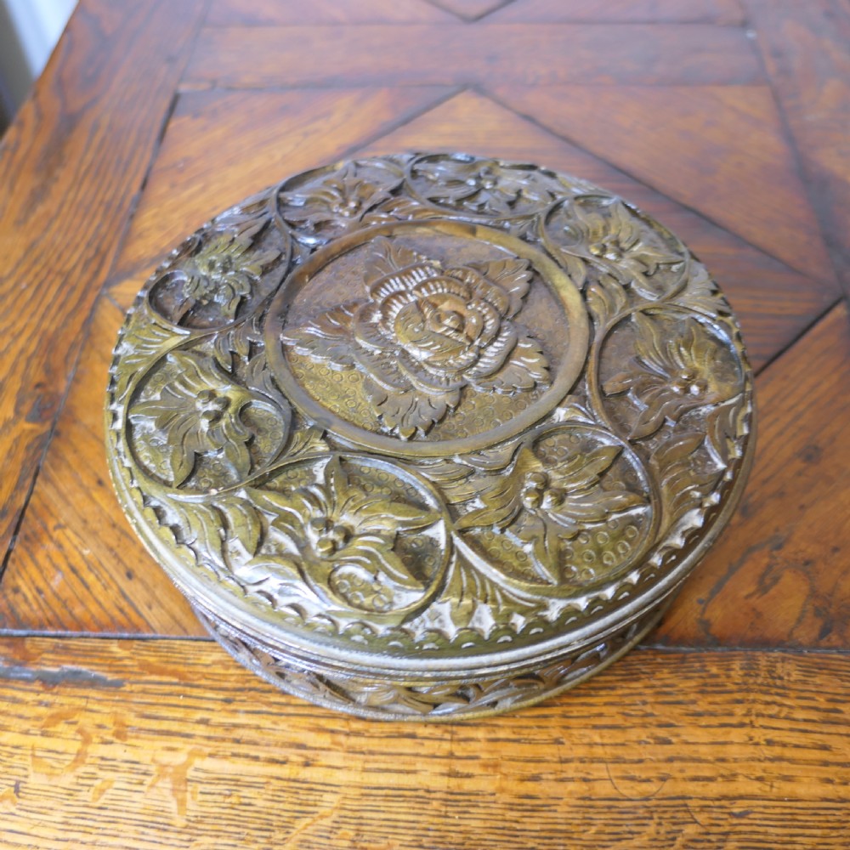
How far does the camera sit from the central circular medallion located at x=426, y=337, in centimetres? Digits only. 50.5
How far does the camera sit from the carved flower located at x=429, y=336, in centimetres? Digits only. 50.5
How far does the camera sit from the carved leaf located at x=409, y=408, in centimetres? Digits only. 48.6
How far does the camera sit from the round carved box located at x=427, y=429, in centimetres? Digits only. 48.1
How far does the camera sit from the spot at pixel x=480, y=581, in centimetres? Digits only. 45.1
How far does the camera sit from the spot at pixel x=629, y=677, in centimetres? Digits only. 51.6
